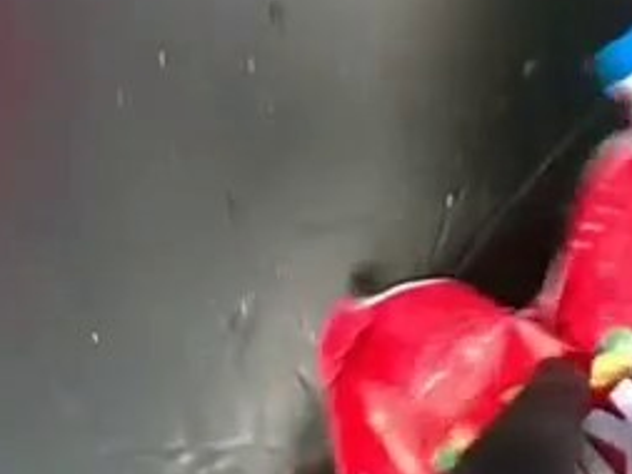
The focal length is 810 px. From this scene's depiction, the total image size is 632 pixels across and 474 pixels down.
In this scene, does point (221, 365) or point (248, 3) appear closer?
point (248, 3)

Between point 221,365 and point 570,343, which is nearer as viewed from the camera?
point 570,343

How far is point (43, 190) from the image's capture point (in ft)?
0.459

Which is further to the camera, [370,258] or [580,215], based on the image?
[370,258]

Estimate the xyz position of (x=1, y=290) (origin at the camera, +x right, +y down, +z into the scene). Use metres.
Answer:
(-0.051, 0.009, 0.150)

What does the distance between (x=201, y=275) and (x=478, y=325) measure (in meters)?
0.048

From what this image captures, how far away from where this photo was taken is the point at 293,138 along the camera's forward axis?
12.7 centimetres

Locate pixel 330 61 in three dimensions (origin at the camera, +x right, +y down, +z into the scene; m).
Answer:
(0.003, -0.026, 0.121)

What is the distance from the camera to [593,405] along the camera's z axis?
9.6 centimetres

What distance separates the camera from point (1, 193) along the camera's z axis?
5.59 inches

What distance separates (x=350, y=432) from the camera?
12.9cm

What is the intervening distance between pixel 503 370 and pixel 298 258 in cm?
3.9

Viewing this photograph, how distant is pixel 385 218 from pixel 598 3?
0.150ft

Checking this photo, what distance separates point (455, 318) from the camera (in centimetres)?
12.0

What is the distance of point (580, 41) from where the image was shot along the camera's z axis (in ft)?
0.365

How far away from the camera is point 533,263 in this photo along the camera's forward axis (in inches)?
4.96

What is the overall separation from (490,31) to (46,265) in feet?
0.270

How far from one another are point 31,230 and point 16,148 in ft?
0.045

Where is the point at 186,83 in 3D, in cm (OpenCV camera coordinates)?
(-1.8, -2.3, 12.8)

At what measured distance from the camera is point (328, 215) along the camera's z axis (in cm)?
13.1
